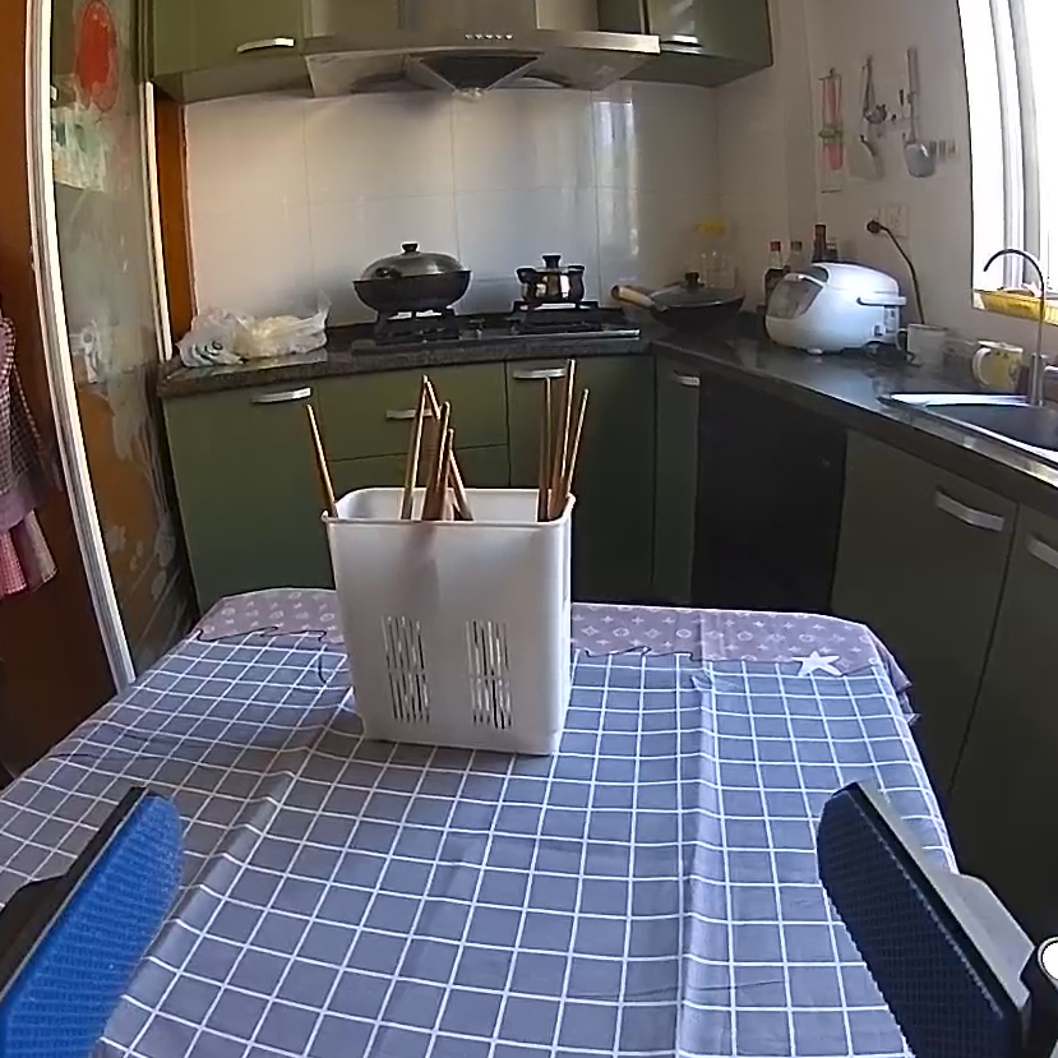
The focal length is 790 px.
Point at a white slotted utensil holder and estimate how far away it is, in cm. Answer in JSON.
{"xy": [454, 620], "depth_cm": 46.2}
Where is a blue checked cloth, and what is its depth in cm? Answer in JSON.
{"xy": [497, 952], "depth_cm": 34.6}
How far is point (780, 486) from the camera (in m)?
1.407
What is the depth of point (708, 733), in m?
0.498
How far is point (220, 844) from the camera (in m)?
0.421
